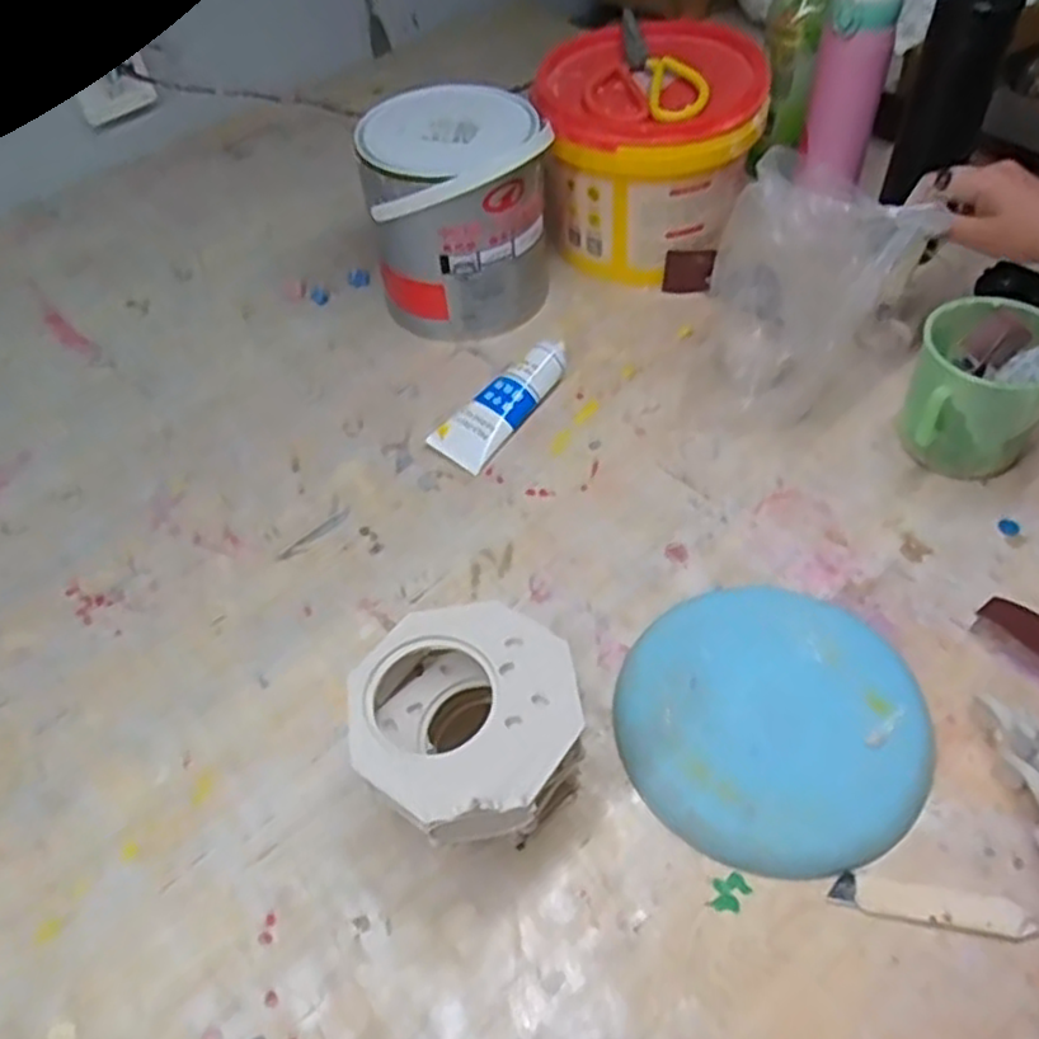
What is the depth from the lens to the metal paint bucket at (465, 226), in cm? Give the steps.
Edges: (453, 83), (453, 340)
Actual span across the view: about 23.3 cm
Span in pixels = 340 - 83 = 257 px
Focal length: about 850 px
Depth = focal length * actual span / span in pixels = 850 * 23.3 / 257 = 77.1 cm
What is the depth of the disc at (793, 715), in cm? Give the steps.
Edges: (614, 733), (933, 733)
Actual span across the view: about 19.4 cm
Span in pixels = 933 - 614 = 319 px
Depth = focal length * actual span / span in pixels = 850 * 19.4 / 319 = 51.7 cm
